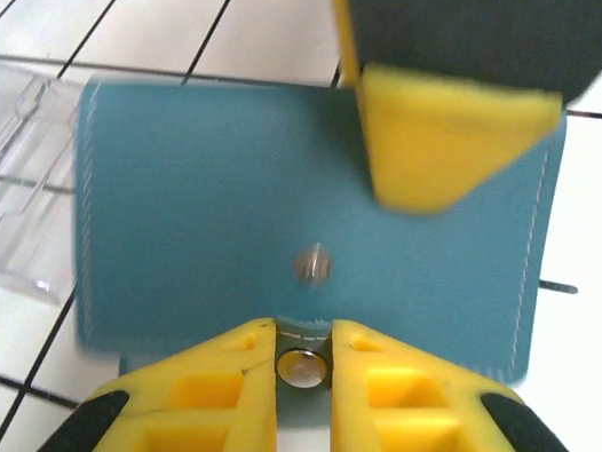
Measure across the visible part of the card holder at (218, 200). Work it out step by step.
Physical span ≈ 10.7 cm
Edge pixels: (75, 221), (544, 241)
Span in the image = √((544 - 75)² + (241 - 221)²) = 469 px
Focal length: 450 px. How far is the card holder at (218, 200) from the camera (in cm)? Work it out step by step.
Depth = focal length · physical span / span in the image = 450 · 10.7 / 469 = 10.3 cm
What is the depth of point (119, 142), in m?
0.10
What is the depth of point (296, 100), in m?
0.10
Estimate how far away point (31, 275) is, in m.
0.24
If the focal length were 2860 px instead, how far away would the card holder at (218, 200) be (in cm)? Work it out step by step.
Depth = focal length · physical span / span in the image = 2860 · 10.7 / 469 = 65.2 cm
